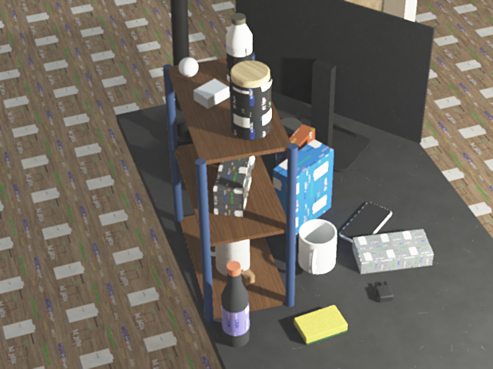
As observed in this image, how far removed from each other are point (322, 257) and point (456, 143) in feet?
5.90

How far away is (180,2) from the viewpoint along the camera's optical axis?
2.58 metres

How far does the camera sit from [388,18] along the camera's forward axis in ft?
8.33

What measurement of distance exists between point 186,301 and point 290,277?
3.892 ft

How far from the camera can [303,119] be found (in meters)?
2.99

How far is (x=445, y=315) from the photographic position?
2.43m

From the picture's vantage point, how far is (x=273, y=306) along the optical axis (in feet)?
8.06

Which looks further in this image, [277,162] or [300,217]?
[277,162]

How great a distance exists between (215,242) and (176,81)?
37.2cm

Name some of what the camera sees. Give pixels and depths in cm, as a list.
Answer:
- ball (188,67): 231.8 cm
- box (308,182): 257.0 cm

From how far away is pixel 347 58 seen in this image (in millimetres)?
2685

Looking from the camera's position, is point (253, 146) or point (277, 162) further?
point (277, 162)

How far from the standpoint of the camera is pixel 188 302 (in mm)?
3520

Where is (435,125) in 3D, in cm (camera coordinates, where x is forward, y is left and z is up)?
(423.4, -76.2, 23.7)

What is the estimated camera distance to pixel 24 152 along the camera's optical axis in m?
4.14

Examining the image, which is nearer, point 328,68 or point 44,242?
point 328,68

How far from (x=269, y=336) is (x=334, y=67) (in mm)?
746

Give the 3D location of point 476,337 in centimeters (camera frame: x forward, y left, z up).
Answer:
(237.7, -52.0, -34.8)
